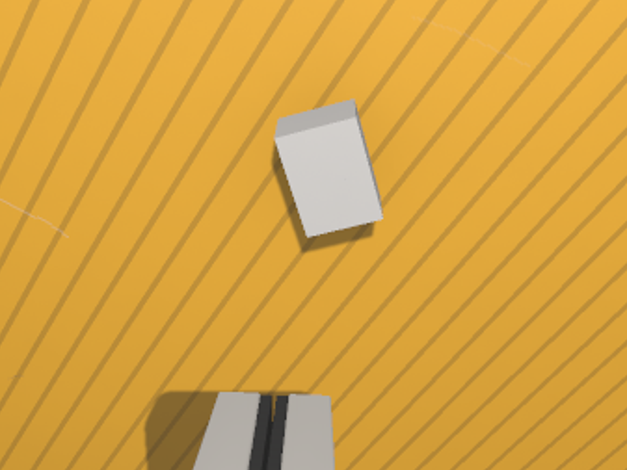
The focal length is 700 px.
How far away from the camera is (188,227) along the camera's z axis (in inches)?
9.99

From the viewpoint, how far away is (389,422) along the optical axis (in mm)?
297

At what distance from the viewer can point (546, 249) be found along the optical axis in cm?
25.5

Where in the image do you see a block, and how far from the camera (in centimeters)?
(328,168), 22.2 centimeters

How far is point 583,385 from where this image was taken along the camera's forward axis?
11.23 inches

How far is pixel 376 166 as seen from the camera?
241 mm

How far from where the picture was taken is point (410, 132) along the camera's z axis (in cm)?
23.5
